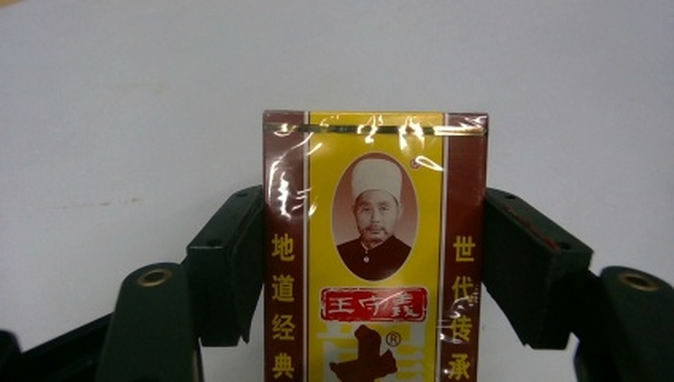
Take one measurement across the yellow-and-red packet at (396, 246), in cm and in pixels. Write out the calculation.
Physical span ≈ 5.3 cm
Edges: (266, 246), (480, 246)
Span in the image = 480 - 266 = 214 px
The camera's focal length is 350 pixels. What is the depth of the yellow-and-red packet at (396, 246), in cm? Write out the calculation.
Depth = focal length * physical span / span in the image = 350 * 5.3 / 214 = 8.7 cm
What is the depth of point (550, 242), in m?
0.066
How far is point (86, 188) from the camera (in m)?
0.167
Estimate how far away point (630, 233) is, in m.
0.159
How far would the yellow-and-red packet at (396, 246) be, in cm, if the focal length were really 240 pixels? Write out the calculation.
Depth = focal length * physical span / span in the image = 240 * 5.3 / 214 = 5.9 cm
